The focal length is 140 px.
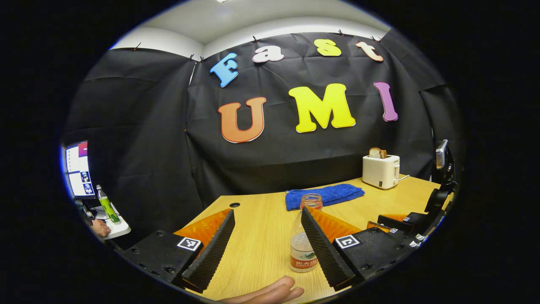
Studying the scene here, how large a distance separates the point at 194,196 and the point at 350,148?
875 millimetres

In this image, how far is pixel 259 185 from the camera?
0.64m

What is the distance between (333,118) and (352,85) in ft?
0.91

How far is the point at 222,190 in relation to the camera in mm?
675

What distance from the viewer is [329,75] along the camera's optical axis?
0.56 m

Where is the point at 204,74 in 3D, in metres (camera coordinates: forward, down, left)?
(0.639, -0.576, 0.405)

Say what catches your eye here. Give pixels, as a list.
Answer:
- uncapped water bottle (305, 249)

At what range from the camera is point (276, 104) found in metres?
0.60

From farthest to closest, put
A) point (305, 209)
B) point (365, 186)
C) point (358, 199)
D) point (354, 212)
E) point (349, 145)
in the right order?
point (349, 145) > point (365, 186) > point (358, 199) > point (354, 212) > point (305, 209)

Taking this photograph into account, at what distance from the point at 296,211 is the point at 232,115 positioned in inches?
22.04

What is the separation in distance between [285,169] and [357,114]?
50.0 centimetres

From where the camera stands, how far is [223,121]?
62.9 centimetres

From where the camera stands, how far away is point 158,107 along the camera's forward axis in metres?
0.50

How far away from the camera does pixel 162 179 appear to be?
0.51 metres

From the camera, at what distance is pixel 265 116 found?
0.61 meters

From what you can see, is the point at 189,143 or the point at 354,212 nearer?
the point at 354,212

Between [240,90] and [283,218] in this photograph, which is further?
[240,90]

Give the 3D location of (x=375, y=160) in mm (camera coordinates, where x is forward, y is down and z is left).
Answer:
(457, 27, -469)
